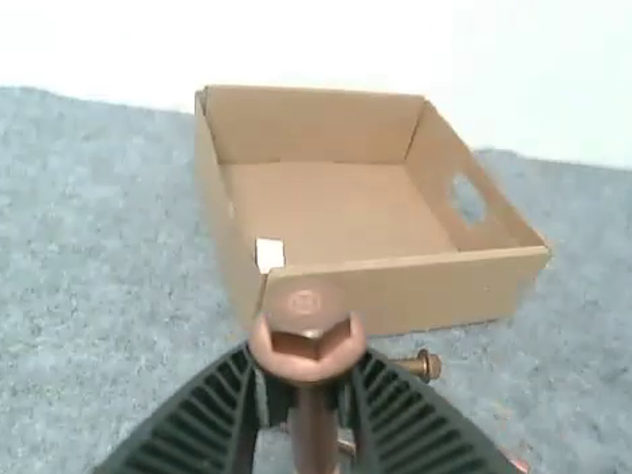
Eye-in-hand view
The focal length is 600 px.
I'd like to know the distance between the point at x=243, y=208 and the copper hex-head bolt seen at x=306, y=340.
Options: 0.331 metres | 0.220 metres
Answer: 0.331 metres
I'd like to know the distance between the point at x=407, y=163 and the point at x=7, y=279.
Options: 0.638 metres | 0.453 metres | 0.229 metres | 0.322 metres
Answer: 0.322 metres
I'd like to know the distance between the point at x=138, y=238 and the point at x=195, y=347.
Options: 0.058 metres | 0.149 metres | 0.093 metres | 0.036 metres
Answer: 0.093 metres
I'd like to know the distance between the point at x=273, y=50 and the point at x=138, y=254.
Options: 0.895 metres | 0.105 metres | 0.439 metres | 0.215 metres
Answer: 0.215 metres
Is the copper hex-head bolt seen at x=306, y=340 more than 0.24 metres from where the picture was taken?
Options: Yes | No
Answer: No
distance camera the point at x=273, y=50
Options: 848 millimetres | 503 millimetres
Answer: 503 millimetres
